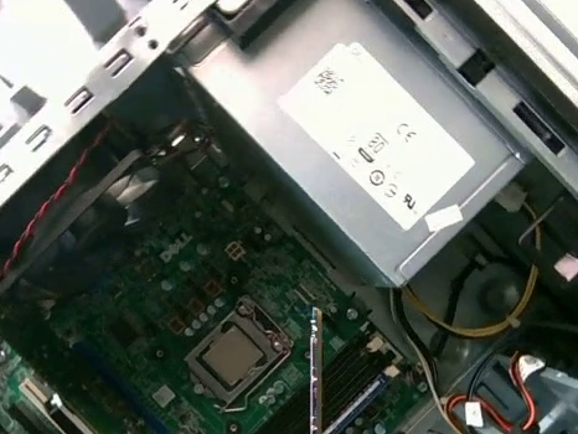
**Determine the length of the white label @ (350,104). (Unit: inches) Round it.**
3 inches

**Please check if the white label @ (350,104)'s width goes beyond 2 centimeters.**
yes

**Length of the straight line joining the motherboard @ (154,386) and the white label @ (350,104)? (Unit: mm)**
239 millimeters

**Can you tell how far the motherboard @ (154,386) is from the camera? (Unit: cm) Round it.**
35 centimeters

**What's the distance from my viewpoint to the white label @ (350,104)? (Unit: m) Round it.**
0.21 meters

